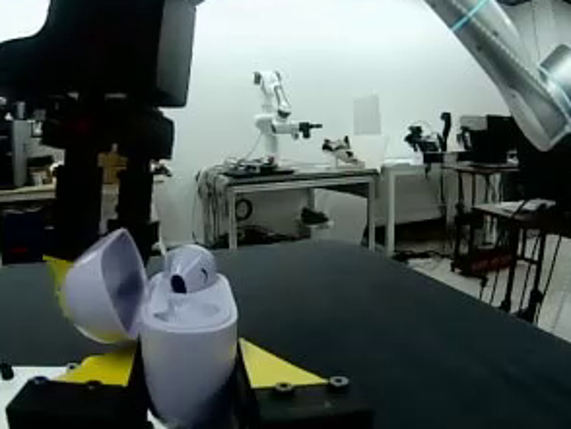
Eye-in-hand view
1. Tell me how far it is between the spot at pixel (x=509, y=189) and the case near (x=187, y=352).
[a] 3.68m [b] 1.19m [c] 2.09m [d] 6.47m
[a] 3.68m
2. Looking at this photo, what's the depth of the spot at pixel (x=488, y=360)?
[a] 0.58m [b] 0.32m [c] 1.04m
[b] 0.32m
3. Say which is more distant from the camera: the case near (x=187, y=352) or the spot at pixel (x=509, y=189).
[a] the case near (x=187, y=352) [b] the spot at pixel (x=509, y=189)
[b] the spot at pixel (x=509, y=189)
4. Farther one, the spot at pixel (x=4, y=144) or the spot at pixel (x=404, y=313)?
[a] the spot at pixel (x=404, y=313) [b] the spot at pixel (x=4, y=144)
[b] the spot at pixel (x=4, y=144)
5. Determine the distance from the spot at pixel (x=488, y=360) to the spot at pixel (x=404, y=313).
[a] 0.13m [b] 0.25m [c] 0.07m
[a] 0.13m
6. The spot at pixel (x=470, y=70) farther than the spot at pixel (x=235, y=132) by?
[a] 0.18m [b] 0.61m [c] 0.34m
[b] 0.61m
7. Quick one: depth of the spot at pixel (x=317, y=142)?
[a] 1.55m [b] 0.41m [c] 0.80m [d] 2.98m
[d] 2.98m
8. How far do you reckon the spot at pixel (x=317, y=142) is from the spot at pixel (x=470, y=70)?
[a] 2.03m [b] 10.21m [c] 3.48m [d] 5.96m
[a] 2.03m
